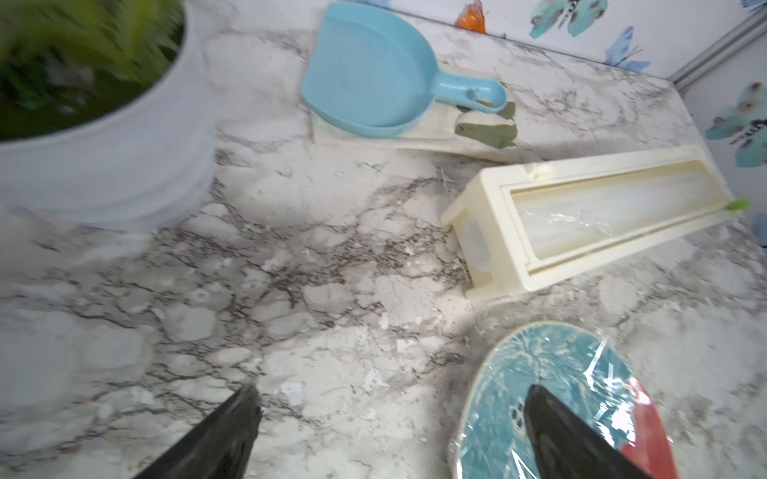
Figure out the distance from the fingertips to the light blue dustpan at (x=374, y=80). No need to be exact.
11in
Approach-axis distance from fingertips to the plastic wrap at (x=552, y=355), please. No need to be exact.
4in
Camera distance of the white flower pot at (x=121, y=172)? No need to be exact.
5in
The white flower pot at (x=121, y=172): lateral and vertical shift needed to align the TCP? No need to be exact.
left 5in and up 2in
Relative to the TCP, is the plastic wrap at (x=552, y=355) off to the right?
yes
